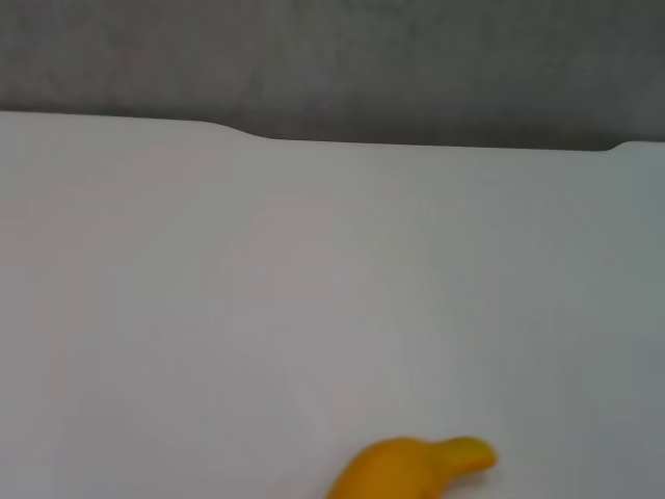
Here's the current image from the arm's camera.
In this picture, how far from the camera is pixel (111, 384) in centimeters?
Answer: 30.8
In this picture, how far from the camera is pixel (361, 129) in centimeters?
Answer: 53.1
In this picture, how far from the camera is pixel (473, 205) in centimeters?
Answer: 46.2
In this picture, how far from the camera is pixel (204, 208) in centimeters?
Answer: 40.3
